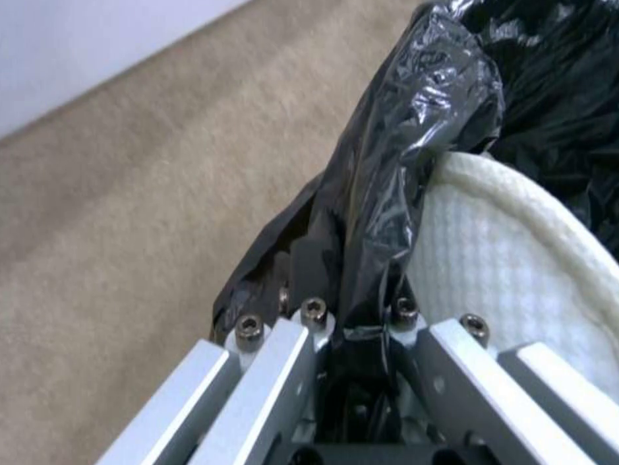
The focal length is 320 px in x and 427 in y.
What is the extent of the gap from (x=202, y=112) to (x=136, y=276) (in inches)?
11.36

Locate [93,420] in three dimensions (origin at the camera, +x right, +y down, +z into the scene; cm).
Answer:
(-27.2, 17.7, 40.4)

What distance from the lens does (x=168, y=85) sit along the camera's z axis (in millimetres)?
646

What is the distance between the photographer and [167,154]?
0.59 meters

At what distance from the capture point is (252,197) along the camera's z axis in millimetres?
623

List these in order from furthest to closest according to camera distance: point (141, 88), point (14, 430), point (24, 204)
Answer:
point (141, 88) → point (24, 204) → point (14, 430)

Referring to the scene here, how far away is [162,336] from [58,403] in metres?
0.13

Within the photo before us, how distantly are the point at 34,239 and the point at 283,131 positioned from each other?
0.46 meters

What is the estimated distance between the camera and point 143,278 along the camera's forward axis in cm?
49.2

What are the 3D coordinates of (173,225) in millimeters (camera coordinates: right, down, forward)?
(-227, -8, 541)

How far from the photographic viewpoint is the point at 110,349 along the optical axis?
44.0 cm

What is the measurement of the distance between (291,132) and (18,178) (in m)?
0.48

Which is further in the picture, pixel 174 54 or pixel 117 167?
pixel 174 54

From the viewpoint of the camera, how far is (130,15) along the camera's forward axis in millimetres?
547

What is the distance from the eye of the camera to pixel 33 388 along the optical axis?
394 millimetres

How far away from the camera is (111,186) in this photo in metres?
0.53

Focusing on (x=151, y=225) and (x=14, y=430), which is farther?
(x=151, y=225)

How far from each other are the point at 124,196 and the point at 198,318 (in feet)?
0.65

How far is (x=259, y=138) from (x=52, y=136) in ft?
1.16

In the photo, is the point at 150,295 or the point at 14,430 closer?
the point at 14,430

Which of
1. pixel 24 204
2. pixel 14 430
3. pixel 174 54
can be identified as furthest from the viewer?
pixel 174 54

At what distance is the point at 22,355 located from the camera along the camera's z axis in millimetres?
402

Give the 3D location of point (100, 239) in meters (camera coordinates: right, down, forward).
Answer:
(-0.318, 0.007, 0.489)
